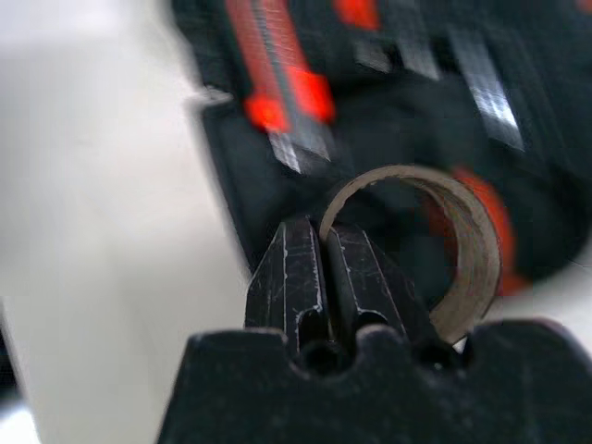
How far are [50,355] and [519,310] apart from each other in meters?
0.175

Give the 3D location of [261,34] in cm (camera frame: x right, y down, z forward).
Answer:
(-1.3, -7.5, 14.7)

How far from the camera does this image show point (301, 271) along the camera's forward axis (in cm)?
7.1

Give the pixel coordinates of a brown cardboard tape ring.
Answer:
[435,249]

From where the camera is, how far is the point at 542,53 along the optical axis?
0.466 feet

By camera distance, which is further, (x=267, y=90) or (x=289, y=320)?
(x=267, y=90)

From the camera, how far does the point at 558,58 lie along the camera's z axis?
0.461 feet

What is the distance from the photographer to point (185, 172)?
0.493ft

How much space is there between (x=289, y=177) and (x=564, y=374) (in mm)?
102

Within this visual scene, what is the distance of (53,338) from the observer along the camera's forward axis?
14.0 cm

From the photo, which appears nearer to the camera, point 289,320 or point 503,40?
point 289,320

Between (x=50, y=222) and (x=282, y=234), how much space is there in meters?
0.112

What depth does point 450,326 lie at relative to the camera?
0.338 ft

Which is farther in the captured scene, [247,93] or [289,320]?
[247,93]

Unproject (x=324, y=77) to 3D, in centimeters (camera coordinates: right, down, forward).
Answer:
(1.3, -5.8, 14.7)

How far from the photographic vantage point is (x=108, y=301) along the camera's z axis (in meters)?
0.143

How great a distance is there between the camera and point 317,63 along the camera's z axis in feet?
0.483
